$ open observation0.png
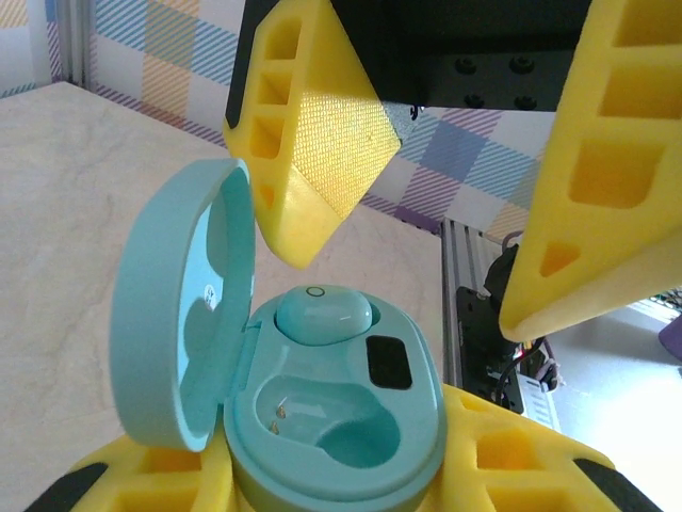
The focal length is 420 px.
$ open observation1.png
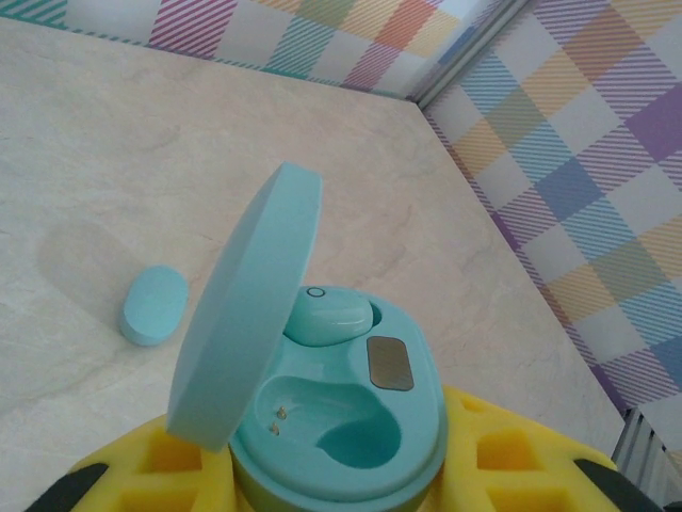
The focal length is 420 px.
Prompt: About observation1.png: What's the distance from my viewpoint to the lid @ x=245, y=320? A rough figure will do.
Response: roughly 5 cm

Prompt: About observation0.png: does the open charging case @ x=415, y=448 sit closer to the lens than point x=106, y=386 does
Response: yep

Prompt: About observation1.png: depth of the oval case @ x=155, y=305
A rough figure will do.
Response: roughly 30 cm

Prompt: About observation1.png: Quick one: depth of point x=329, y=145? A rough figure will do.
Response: roughly 60 cm

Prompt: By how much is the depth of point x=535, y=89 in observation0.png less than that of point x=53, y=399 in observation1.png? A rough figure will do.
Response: 14 cm

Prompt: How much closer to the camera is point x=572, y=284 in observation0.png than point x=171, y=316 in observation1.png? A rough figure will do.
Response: 24 cm

